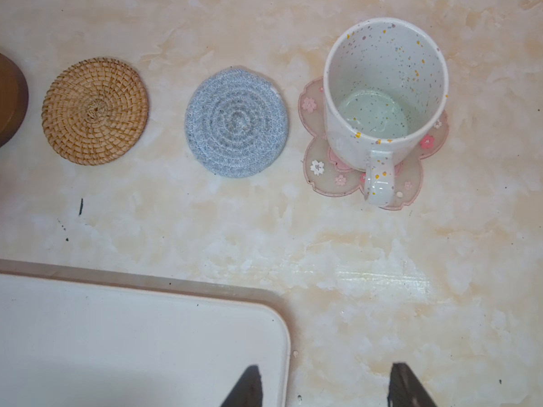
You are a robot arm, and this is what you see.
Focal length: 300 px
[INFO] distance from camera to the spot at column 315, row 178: 0.303 m
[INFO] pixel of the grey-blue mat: column 236, row 122
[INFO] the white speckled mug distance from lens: 0.285 m
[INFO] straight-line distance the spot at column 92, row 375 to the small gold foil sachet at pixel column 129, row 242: Not in this picture
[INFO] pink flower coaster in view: Yes
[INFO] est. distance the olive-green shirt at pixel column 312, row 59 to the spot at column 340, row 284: No olive-green shirt visible
